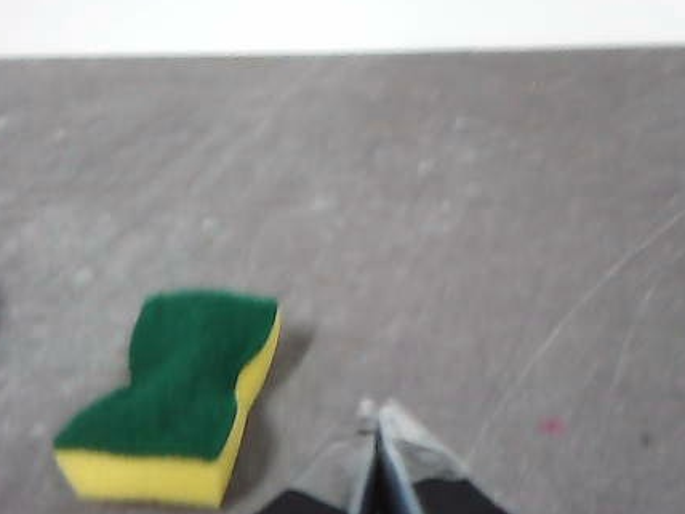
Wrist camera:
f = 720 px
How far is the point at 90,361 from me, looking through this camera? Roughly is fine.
38 cm
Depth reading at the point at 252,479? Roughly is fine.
30 cm
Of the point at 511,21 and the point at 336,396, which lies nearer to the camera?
the point at 336,396
